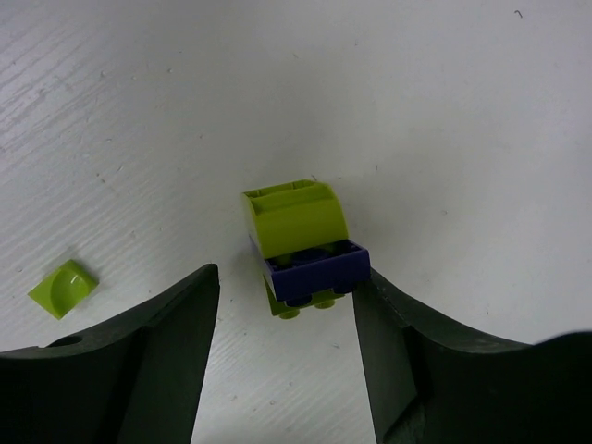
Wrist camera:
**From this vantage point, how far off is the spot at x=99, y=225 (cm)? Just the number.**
15

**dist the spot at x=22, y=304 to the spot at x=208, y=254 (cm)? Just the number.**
8

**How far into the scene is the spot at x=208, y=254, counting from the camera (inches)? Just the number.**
7

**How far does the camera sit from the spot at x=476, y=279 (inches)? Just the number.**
8

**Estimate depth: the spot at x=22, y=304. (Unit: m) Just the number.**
0.15

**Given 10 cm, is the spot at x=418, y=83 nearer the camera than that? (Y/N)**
N

